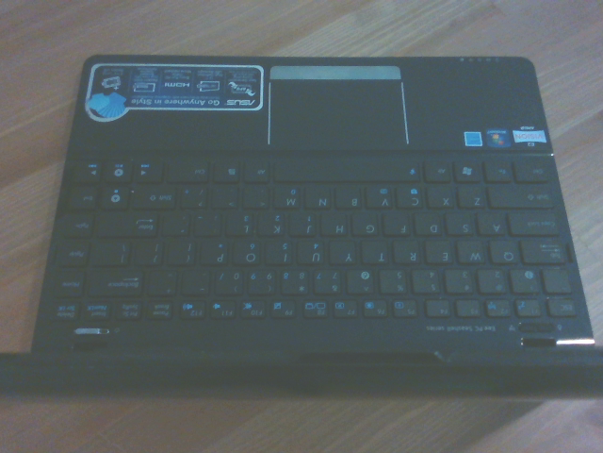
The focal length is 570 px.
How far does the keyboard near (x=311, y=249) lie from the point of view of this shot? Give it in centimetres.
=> 33.0cm
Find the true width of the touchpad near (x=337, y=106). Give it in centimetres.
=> 8.7cm
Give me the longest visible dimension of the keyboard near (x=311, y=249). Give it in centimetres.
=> 29.6cm
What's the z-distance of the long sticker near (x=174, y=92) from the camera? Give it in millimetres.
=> 366mm
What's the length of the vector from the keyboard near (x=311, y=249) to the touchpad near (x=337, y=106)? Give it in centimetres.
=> 10.0cm
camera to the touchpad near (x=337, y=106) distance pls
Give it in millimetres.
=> 367mm
